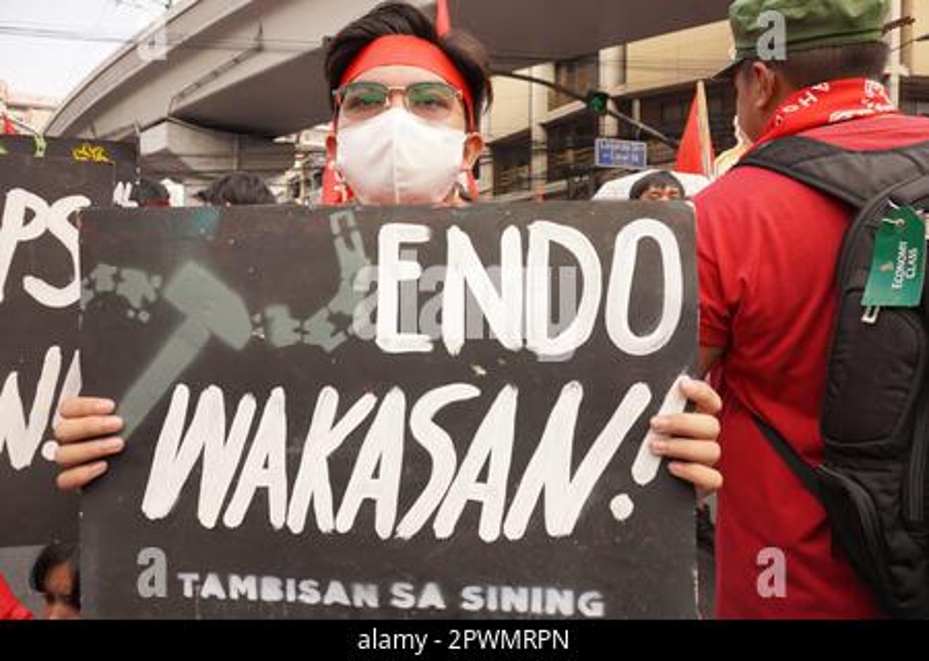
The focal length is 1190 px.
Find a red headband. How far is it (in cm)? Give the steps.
Position in the image: (411, 58)
Edge pixels: (364, 50), (467, 83)
Apparent span = √((467 - 364)² + (83 - 50)²) = 108 px
Physical span ≈ 12.8 cm
Distance = focal length × physical span / apparent span = 1190 × 12.8 / 108 = 141.0 cm
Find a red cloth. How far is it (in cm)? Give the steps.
Position in the image: (828, 106)
Edge pixels: (756, 143), (886, 91)
Apparent span = √((886 - 756)² + (143 - 91)²) = 140 px
Physical span ≈ 15.0 cm
Distance = focal length × physical span / apparent span = 1190 × 15.0 / 140 = 127.5 cm
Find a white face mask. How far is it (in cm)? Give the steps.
Position in the image: (401, 160)
Edge pixels: (337, 158), (463, 160)
Apparent span = √((463 - 337)² + (160 - 158)²) = 126 px
Physical span ≈ 14.2 cm
Distance = focal length × physical span / apparent span = 1190 × 14.2 / 126 = 134.1 cm
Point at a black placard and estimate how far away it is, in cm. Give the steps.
Position in the image: (403, 414)
Edge pixels: (89, 393), (680, 405)
Apparent span = √((680 - 89)² + (405 - 393)²) = 591 px
Physical span ≈ 54.1 cm
Distance = focal length × physical span / apparent span = 1190 × 54.1 / 591 = 108.9 cm
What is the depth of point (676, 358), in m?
1.07
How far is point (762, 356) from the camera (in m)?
1.22
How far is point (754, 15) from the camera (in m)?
1.30
